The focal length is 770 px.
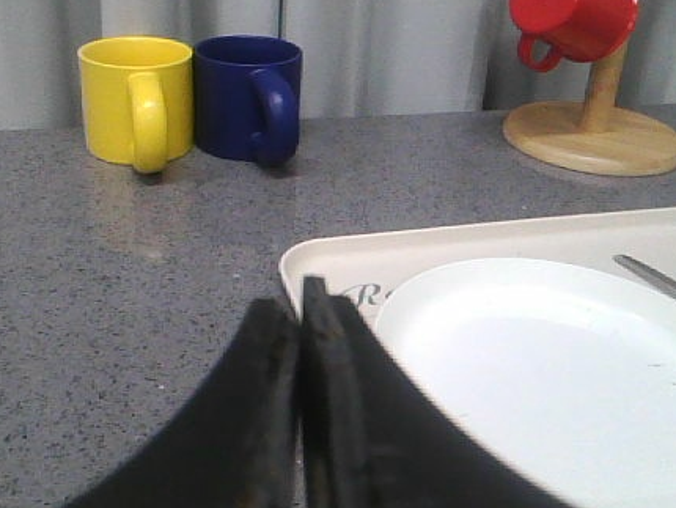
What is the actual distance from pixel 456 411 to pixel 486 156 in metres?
0.323

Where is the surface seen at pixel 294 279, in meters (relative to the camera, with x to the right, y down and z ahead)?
(-0.025, 0.015, 0.456)

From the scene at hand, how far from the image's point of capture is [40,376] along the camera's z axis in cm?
37.3

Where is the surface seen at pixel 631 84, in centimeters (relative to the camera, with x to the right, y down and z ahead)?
(29.7, -17.3, 78.9)

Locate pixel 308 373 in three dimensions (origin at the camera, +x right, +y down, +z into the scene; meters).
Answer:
(-0.004, 0.016, 0.109)

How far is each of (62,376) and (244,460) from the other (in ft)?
1.077

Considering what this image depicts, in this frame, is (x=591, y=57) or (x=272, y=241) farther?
(x=591, y=57)

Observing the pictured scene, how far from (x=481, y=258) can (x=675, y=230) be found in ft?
0.562

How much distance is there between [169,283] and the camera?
0.449 meters

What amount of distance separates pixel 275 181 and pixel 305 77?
14.4 cm

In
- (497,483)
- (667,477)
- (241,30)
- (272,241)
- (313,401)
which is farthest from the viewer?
(241,30)

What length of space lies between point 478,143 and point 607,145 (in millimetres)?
104

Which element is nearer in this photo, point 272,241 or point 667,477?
point 667,477

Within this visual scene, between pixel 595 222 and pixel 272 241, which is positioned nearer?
pixel 272 241

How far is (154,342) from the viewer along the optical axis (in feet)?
1.317

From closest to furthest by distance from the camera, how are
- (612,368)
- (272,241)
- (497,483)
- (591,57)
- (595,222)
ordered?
(497,483) → (612,368) → (272,241) → (595,222) → (591,57)

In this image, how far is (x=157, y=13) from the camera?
625 mm

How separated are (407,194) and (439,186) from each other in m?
0.031

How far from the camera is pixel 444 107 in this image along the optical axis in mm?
730

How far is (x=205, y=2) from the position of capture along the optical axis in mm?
649

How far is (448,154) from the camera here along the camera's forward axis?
0.646 meters

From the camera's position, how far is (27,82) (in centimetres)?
62.3

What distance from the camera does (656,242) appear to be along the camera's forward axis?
526 mm
